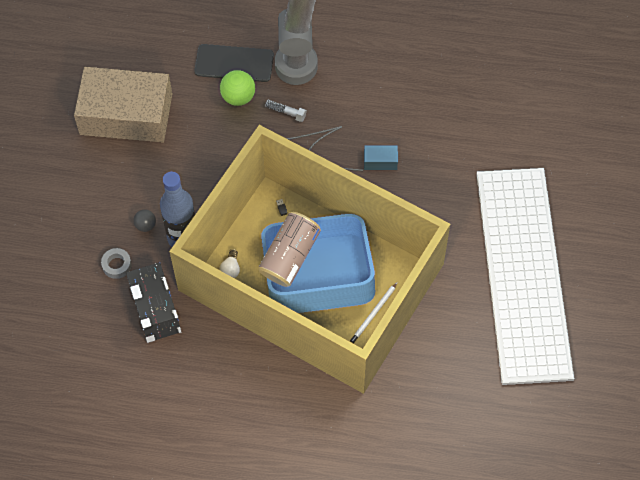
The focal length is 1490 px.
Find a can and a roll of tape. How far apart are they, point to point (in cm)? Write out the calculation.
Can: pixel (289, 249), depth ≈ 262.6 cm
Roll of tape: pixel (113, 255), depth ≈ 279.2 cm
Difference across the image ≈ 33.4 cm
Depth difference = 279.2 - 262.6 = 16.6 cm
Total distance = sqrt(difference across the image^2 + depth difference^2) = sqrt(33.4^2 + 16.6^2) = 37.3 cm
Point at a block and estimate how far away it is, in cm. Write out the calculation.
Pixel: (380, 157)
Edges: (364, 158), (397, 158)
Apparent size = 397 - 364 = 33 px
Real size ≈ 6.3 cm
Depth = focal length * real size / apparent size = 1490 * 6.3 / 33 = 284.5 cm
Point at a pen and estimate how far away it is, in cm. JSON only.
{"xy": [373, 313], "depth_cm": 273.9}
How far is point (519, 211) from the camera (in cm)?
282.4
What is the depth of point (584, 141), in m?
2.909
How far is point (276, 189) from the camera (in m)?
2.863
